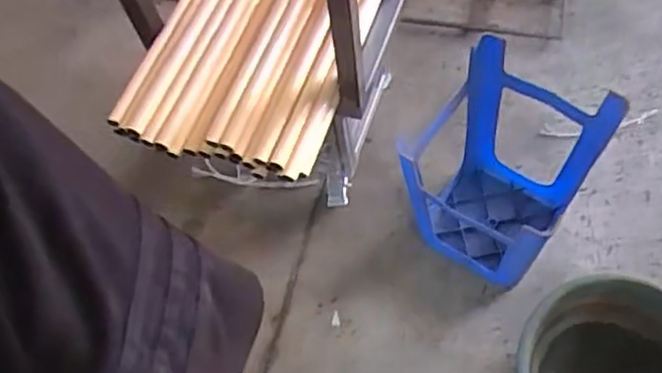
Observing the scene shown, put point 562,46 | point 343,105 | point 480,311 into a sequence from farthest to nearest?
1. point 562,46
2. point 480,311
3. point 343,105

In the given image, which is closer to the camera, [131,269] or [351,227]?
[131,269]

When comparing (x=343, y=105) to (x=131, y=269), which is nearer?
(x=131, y=269)

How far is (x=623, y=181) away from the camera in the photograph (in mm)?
1620

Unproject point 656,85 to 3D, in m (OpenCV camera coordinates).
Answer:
(0.946, -0.294, 1.814)

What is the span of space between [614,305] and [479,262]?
1.025ft

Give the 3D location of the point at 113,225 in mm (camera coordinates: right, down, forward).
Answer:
(-86, 16, 273)

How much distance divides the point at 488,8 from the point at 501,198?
656 millimetres

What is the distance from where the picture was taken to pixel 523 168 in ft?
5.535

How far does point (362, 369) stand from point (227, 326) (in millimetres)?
1189

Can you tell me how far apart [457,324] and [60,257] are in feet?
4.224

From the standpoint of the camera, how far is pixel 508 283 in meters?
1.443

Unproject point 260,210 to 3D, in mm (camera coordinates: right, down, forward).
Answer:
(-176, 60, 1701)

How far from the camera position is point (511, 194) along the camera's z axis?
5.197 feet

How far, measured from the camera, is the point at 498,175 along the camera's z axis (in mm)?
1558

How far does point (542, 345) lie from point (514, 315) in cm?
9.7

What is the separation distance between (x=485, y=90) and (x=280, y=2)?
0.501 metres

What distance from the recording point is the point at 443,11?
204.3 centimetres

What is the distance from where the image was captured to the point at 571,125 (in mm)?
1694

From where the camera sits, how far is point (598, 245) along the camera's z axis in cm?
151.6

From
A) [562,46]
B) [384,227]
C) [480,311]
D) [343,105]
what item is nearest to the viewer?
[343,105]

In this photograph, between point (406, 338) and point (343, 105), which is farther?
point (406, 338)

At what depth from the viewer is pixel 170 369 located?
28.7 cm
